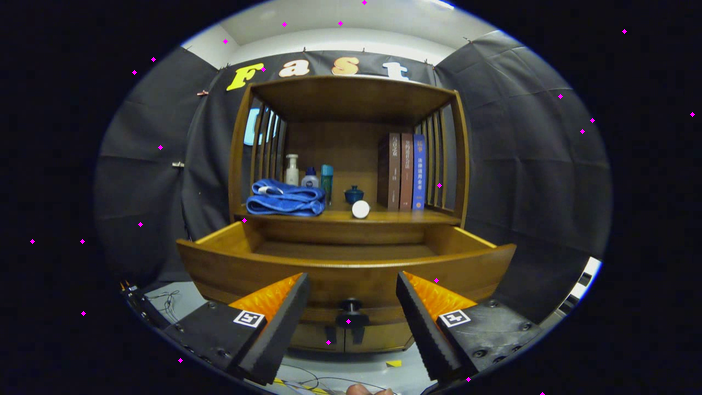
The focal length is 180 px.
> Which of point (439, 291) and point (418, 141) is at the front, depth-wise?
I'd say point (439, 291).
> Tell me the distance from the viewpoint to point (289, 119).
Maybe 60.2cm.
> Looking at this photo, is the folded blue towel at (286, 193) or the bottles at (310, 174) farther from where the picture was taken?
The bottles sits farther back.
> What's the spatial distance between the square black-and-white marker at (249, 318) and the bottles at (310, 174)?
I get 56.2cm.
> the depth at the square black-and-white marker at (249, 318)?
The camera is 5.9cm from the square black-and-white marker at (249, 318).
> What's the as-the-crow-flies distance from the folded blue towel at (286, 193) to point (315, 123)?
About 43.8cm.
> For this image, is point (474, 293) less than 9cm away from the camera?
No.
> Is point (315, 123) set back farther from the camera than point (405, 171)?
Yes.
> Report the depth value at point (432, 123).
The camera is 49.9cm from point (432, 123).
